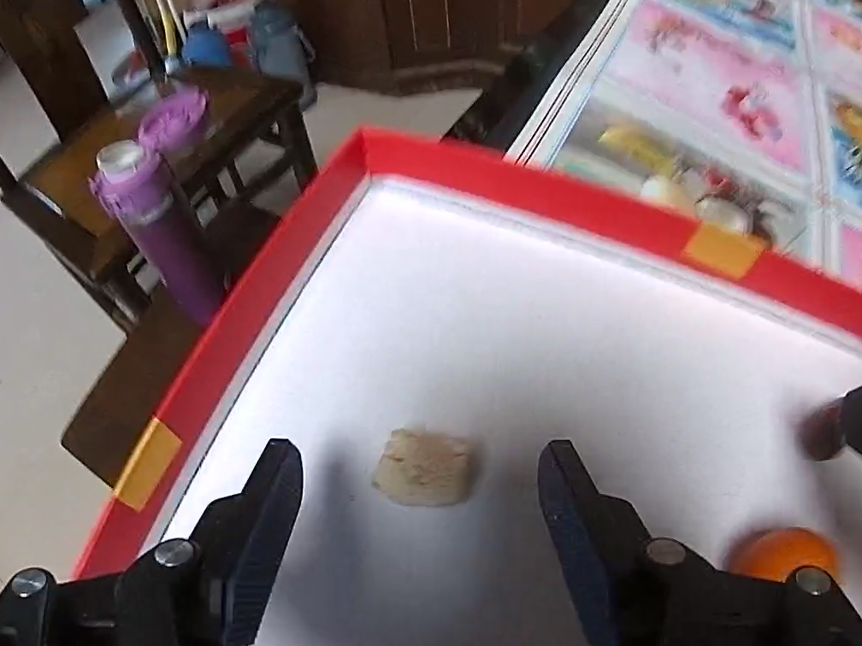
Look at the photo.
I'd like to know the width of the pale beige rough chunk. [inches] ~1.0 inches
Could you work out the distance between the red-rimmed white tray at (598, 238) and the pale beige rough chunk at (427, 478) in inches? ~4.1 inches
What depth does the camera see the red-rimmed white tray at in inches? ~7.0 inches
